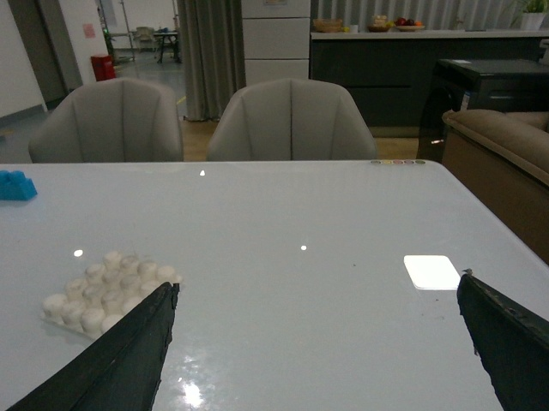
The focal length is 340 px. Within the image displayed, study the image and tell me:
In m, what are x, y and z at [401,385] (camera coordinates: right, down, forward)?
(0.131, 0.183, 0.352)

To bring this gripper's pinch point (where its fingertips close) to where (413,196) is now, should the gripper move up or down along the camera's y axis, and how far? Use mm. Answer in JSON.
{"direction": "up", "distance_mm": 51}

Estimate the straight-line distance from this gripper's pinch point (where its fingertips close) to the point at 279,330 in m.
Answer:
0.338

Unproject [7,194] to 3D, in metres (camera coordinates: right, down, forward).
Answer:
(-0.561, -0.032, 0.709)

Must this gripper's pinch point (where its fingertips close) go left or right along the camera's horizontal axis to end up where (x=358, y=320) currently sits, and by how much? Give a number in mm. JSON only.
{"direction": "right", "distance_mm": 96}

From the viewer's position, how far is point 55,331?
16.12 inches

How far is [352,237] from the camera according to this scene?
58.9 cm

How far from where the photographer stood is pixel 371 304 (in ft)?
1.478

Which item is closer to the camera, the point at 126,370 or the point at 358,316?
the point at 126,370

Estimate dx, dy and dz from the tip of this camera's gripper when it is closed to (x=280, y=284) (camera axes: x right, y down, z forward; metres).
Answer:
(0.001, 0.084, 0.387)

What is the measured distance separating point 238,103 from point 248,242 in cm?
53.2

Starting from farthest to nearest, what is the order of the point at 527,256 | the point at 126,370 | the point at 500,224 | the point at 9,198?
the point at 9,198, the point at 500,224, the point at 527,256, the point at 126,370

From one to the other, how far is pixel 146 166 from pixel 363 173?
1.802ft

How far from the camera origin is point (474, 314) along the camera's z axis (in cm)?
9.1

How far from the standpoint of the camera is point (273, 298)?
463 mm

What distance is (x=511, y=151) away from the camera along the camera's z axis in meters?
1.299

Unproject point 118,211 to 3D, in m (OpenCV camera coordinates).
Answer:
(-0.308, 0.004, 0.671)

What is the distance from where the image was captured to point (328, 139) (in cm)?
99.4

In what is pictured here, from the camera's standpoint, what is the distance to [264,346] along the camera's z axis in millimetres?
395

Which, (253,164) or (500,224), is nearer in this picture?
(500,224)

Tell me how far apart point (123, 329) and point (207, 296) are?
40.1cm

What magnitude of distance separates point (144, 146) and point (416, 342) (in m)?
0.850

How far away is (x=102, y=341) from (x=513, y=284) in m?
0.563

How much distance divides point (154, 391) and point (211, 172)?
0.781 metres

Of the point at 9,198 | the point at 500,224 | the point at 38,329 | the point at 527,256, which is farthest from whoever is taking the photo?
the point at 9,198

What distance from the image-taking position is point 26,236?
1.952ft

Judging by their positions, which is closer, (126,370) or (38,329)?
(126,370)
